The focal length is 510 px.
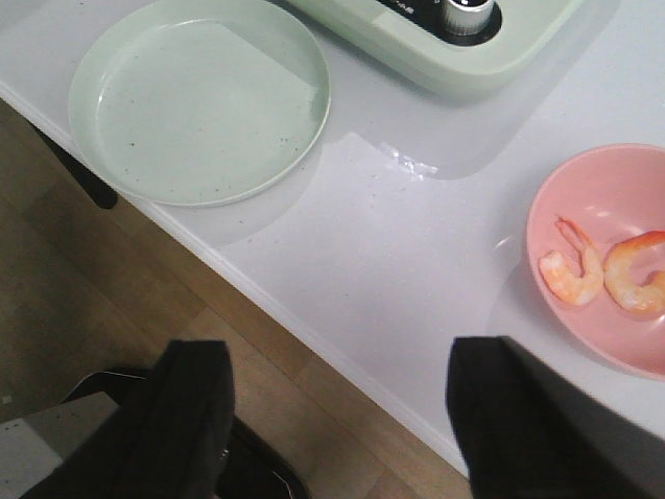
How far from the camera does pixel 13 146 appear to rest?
129.5 cm

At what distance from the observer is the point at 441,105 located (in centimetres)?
38.5

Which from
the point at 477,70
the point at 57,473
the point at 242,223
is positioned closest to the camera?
the point at 57,473

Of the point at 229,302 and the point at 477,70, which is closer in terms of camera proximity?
the point at 477,70

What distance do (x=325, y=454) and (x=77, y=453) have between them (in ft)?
3.366

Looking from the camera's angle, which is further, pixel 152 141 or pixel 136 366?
pixel 136 366

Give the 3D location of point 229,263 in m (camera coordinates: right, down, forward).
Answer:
(-0.069, 0.009, 0.342)

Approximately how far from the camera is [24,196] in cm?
124.7

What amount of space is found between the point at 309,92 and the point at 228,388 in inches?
12.26

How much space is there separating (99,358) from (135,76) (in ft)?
2.861

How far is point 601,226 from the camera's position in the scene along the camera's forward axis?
33.5 centimetres

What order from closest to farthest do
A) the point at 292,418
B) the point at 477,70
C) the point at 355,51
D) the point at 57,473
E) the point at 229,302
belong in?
the point at 57,473
the point at 477,70
the point at 355,51
the point at 292,418
the point at 229,302

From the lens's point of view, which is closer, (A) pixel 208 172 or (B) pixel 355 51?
(A) pixel 208 172

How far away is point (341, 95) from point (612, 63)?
0.690ft

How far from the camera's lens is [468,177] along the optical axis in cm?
36.5

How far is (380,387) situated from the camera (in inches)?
12.42

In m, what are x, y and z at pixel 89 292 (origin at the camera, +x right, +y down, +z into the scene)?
(-0.544, 0.097, 1.157)

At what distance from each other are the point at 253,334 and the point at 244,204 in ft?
2.617

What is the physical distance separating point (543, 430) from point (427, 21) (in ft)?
1.012

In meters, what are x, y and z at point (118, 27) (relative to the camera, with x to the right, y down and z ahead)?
(-0.161, -0.167, 0.386)

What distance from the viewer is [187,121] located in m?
0.375

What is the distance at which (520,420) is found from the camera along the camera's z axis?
0.089m

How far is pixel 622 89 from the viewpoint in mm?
390
